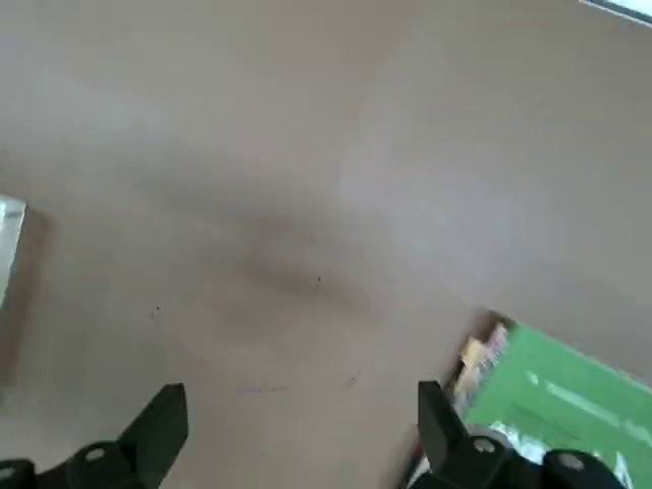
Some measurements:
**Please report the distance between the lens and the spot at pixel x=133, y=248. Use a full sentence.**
Seen from the camera, the spot at pixel x=133, y=248 lies at a depth of 14.4 in.

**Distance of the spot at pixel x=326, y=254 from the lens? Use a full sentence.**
From the lens, the spot at pixel x=326, y=254 is about 13.9 in away.

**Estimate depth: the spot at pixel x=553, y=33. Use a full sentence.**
The spot at pixel x=553, y=33 is at a depth of 12.7 in.

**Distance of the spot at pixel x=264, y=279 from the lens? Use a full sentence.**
The distance from the camera to the spot at pixel x=264, y=279 is 14.1 in.

